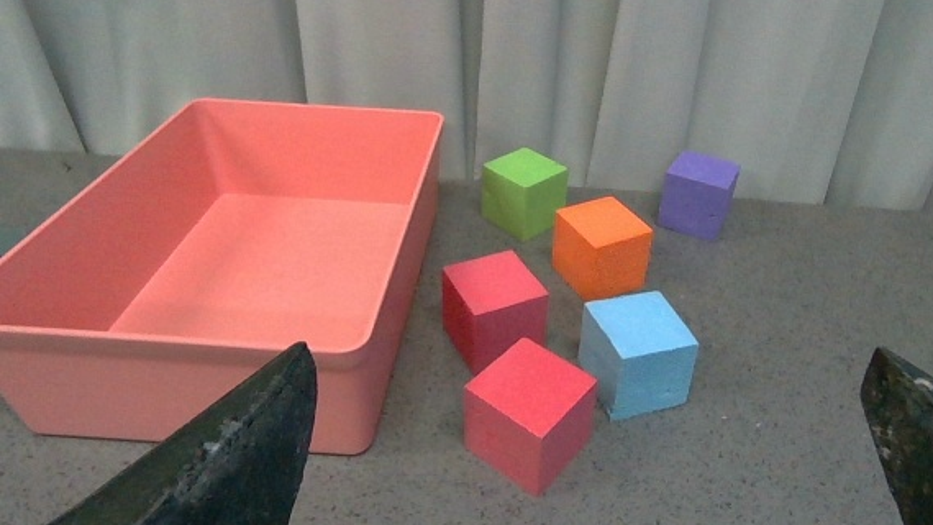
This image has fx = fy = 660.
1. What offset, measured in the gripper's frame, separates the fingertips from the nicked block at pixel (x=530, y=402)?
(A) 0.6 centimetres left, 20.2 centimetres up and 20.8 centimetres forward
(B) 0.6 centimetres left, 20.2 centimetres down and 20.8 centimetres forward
B
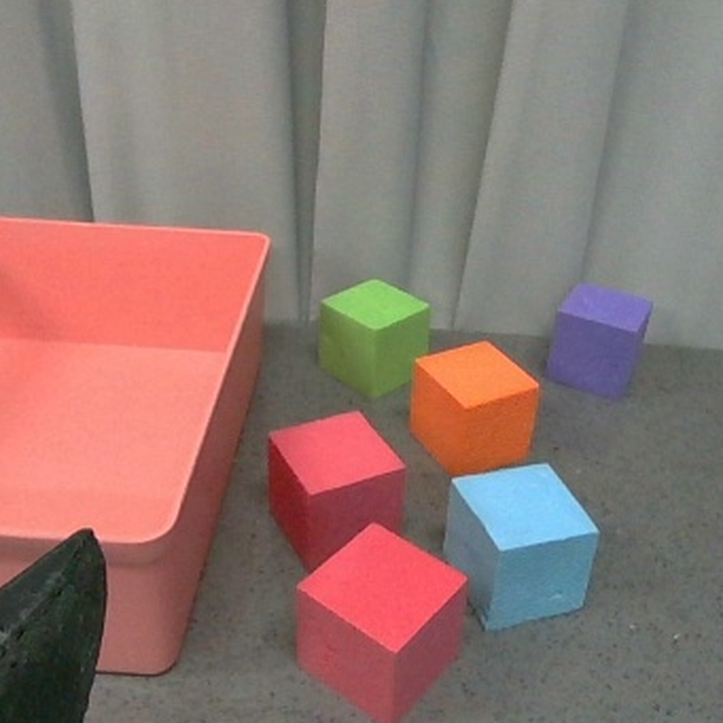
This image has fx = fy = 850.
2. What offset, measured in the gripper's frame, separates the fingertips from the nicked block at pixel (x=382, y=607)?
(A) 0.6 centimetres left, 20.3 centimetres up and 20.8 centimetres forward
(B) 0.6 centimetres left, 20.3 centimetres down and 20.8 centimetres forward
B
